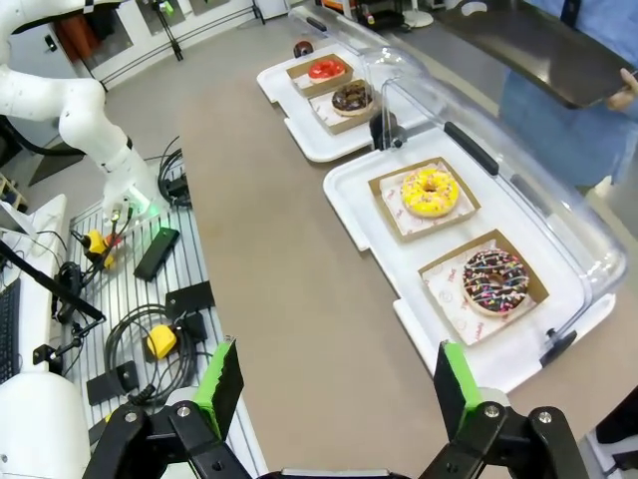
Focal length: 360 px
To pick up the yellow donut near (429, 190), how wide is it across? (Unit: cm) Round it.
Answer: 9 cm
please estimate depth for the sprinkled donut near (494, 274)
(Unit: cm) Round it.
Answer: 44 cm
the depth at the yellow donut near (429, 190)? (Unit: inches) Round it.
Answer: 23 in
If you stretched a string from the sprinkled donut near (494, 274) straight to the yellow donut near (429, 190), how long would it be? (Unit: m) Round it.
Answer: 0.20 m
